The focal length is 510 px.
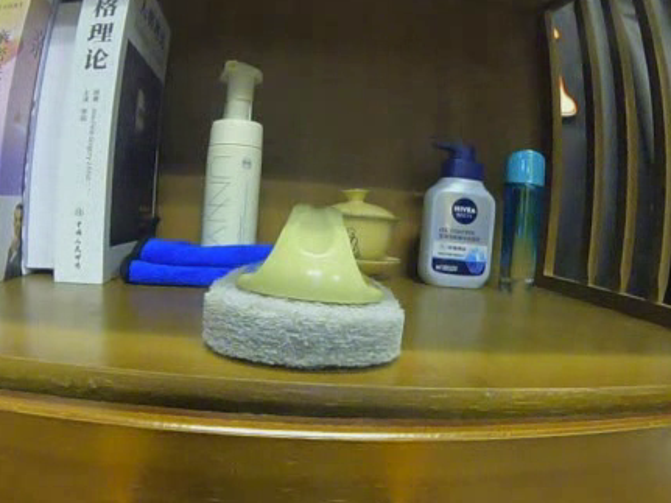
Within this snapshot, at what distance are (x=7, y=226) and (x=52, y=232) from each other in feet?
0.104

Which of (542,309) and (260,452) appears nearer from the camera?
(260,452)

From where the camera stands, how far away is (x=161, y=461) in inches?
4.64

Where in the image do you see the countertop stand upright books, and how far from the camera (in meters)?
[77, 130], 0.288 meters

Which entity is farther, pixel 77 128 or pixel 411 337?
pixel 77 128

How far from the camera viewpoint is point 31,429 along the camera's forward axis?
0.371ft

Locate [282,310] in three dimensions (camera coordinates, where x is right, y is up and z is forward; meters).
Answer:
(-0.017, -0.022, 0.162)

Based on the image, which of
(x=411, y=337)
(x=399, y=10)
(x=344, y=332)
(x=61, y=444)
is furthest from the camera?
(x=399, y=10)

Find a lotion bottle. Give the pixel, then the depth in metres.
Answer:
[458,223], 0.418 metres

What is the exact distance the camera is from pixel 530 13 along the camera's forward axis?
500mm

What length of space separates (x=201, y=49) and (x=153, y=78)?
0.339ft

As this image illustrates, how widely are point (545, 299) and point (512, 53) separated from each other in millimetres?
318

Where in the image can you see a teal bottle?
[522,207]

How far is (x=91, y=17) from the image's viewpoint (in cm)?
28.5

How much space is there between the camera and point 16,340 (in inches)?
5.97

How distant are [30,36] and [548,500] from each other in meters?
0.402

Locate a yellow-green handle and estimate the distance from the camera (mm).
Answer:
[313, 262], 176 mm

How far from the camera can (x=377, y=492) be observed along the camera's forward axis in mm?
125

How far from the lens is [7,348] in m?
0.143

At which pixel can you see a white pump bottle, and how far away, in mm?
(232, 161), 380 mm

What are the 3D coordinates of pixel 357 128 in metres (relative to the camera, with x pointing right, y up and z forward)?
(0.024, 0.141, 0.495)

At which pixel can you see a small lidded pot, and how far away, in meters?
(363, 223), 0.403 meters

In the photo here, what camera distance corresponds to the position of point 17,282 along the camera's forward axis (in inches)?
10.79
